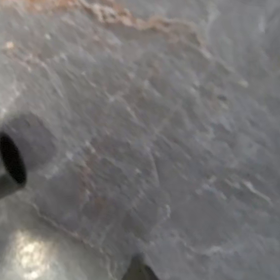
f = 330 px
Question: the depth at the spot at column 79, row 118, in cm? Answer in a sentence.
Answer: The spot at column 79, row 118 appears at a camera distance of 8.5cm.

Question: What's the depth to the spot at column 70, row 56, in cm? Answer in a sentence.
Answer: From the viewpoint of this photo, the spot at column 70, row 56 is 7.9cm away.

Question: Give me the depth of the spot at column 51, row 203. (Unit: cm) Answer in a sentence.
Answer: The spot at column 51, row 203 lies at roughly 9.2cm from the camera.

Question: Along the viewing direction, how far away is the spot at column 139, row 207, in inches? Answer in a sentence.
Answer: Looking through the camera, the spot at column 139, row 207 is about 3.8in away.

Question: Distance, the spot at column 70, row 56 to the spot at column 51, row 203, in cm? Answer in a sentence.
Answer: The real-world distance between the spot at column 70, row 56 and the spot at column 51, row 203 is approximately 3.9cm.

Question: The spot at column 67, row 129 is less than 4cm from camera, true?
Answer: no

